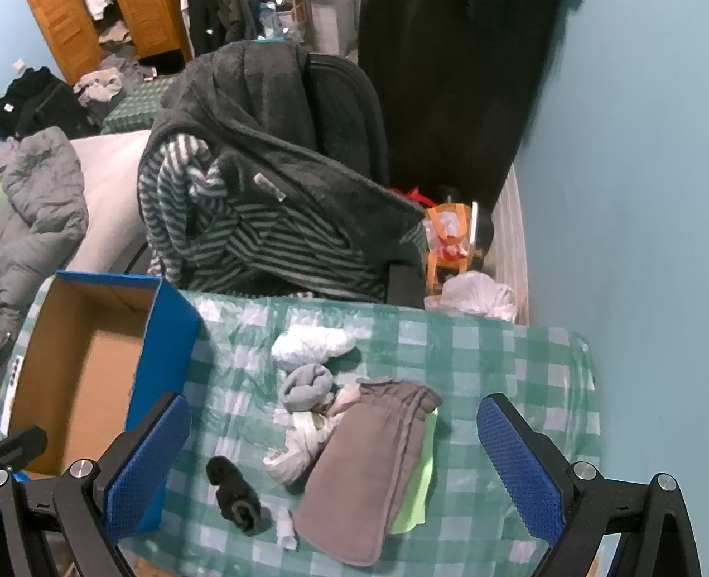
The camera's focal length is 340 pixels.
Input: Which of the chair near x=343, y=106 and the point near x=516, y=385 is at the front, depth-wise?
Output: That would be the point near x=516, y=385.
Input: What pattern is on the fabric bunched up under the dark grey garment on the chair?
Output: Striped
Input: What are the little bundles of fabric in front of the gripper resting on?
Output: They are on a table covered with a green and white checked tablecloth.
Input: Give me the depth of pixel x=139, y=254.
Output: Its depth is about 23.8 in.
Input: What is the distance between pixel x=179, y=55 and the brown cloth near x=369, y=475, measured point to point?
Output: Around 102.8 in, point to point.
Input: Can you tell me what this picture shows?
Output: A robot gripper reaches over a table with rolled-up socks, folded cloth and an open box, in a cluttered room with clothes piled on a chair.
